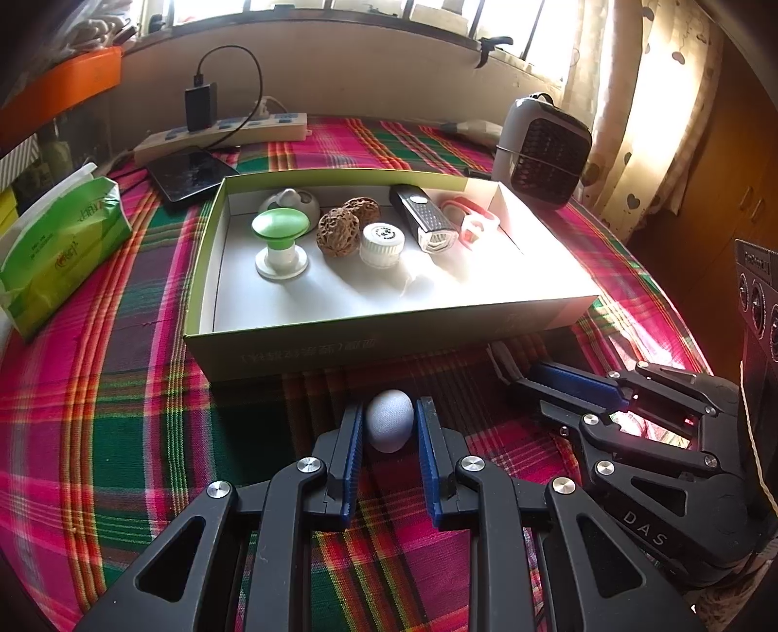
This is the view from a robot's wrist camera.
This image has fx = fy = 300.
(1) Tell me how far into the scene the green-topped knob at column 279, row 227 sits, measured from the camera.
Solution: 14.7 centimetres
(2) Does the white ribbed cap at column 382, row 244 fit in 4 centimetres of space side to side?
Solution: yes
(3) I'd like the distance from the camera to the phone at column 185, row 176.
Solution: 21.7 centimetres
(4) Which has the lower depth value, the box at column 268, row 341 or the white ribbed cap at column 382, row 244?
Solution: the box
